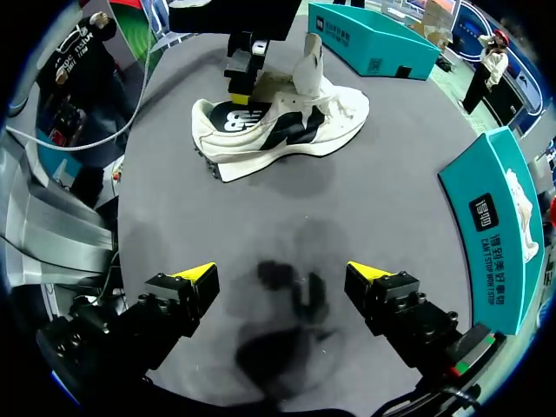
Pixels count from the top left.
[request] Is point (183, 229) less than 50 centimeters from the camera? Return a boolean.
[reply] true
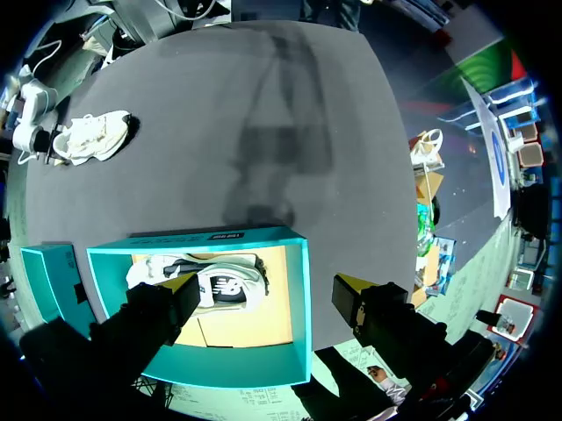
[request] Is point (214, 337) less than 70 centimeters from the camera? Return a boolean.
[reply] true
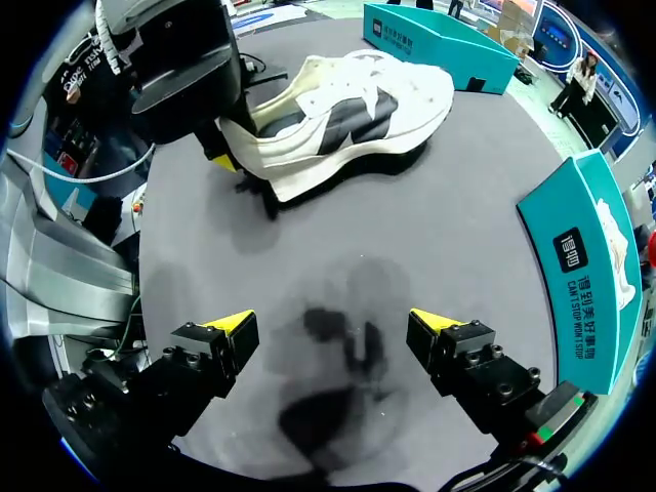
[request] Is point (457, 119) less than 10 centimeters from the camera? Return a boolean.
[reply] false
